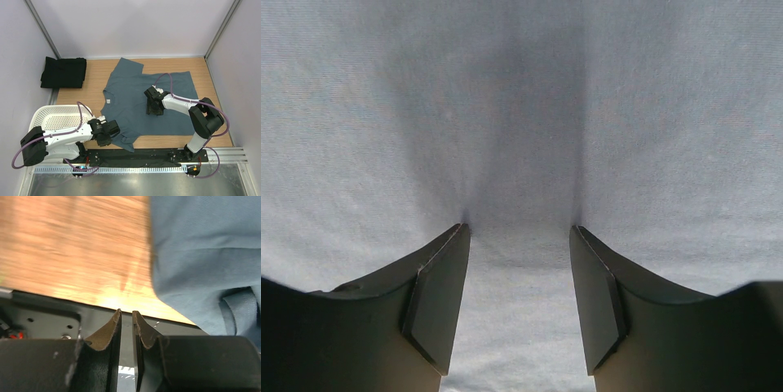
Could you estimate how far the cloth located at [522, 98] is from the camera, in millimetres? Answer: 122
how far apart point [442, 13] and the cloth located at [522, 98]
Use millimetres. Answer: 40
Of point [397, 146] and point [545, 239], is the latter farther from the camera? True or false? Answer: true
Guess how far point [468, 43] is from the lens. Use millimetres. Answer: 113
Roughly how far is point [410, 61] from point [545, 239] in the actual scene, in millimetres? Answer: 96
